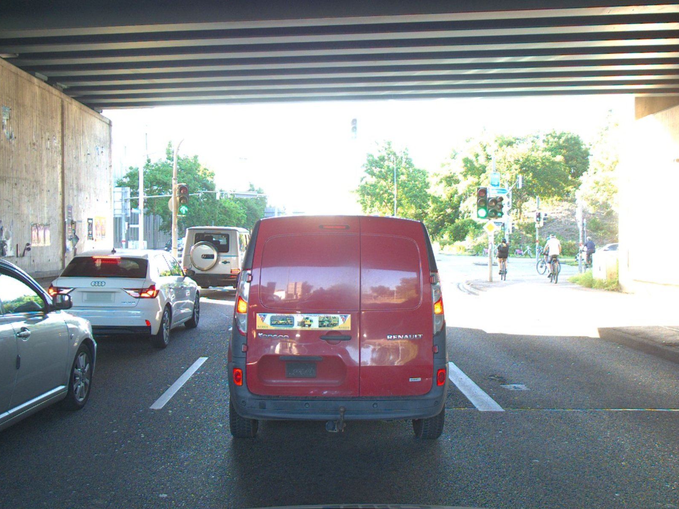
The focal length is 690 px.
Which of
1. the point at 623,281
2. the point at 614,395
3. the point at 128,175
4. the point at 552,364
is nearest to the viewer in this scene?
the point at 614,395

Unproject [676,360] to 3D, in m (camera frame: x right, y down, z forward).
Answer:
(4.72, 1.42, 9.61)

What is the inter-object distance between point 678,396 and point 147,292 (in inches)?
271

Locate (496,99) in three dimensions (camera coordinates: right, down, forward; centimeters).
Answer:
(428, -402, 1861)

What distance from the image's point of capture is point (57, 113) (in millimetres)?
15963

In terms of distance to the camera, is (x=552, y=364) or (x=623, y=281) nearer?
(x=552, y=364)

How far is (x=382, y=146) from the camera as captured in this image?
7493 cm

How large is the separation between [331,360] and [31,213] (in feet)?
38.0

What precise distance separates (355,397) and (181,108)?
629 inches

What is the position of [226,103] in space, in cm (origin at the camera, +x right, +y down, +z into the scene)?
(-317, -403, 1918)

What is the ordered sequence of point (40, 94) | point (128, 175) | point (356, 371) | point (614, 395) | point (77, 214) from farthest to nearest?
1. point (128, 175)
2. point (77, 214)
3. point (40, 94)
4. point (614, 395)
5. point (356, 371)

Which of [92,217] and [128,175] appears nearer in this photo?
[92,217]

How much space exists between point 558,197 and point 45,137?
66.2 metres

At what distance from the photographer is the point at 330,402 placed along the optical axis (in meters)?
5.04

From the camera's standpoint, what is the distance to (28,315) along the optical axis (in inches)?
215

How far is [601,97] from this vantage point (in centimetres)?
1819

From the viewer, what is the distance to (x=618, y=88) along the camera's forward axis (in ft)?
57.4

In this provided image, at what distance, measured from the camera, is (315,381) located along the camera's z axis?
16.6ft

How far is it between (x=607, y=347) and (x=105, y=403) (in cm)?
763

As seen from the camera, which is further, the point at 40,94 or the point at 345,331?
the point at 40,94

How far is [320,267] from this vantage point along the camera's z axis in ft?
16.8

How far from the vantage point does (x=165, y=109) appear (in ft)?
64.6

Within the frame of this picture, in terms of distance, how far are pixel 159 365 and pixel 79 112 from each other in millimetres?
10763
